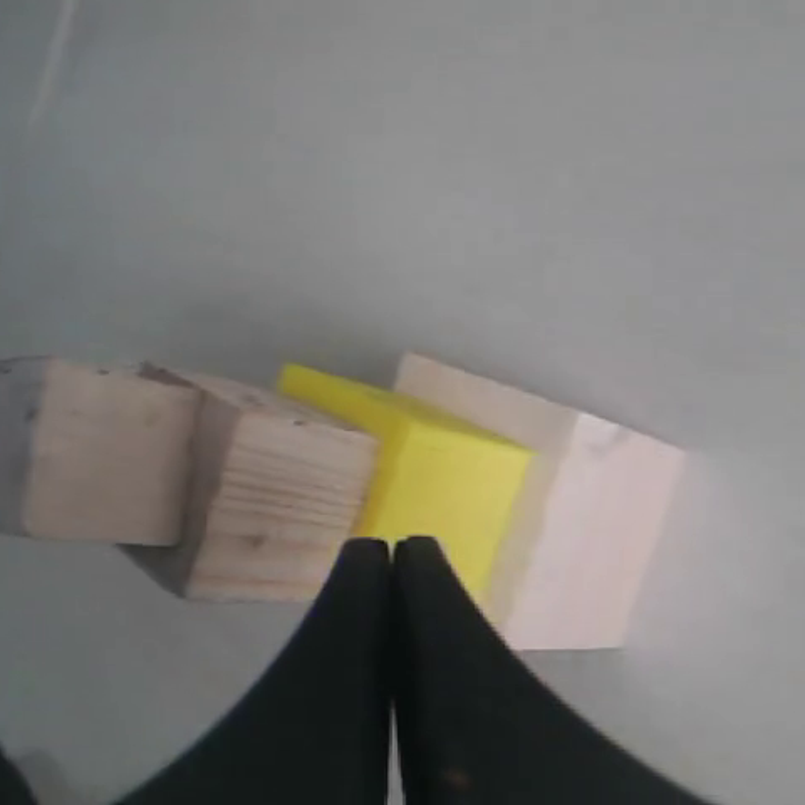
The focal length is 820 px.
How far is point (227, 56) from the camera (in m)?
0.609
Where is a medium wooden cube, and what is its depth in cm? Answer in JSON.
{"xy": [591, 507], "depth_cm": 28.3}
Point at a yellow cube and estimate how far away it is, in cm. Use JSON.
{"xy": [445, 485], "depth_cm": 24.6}
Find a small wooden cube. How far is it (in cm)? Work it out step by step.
Position in the image: (72, 451)
Opposite edges: (61, 539), (87, 368)
Apparent span = √((87 − 61)² + (539 − 368)²) = 173 px
Real span ≈ 3.8 cm
Distance = focal length × real span / apparent span = 820 × 3.8 / 173 = 18.0 cm
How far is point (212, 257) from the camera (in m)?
0.565
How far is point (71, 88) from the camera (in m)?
0.783
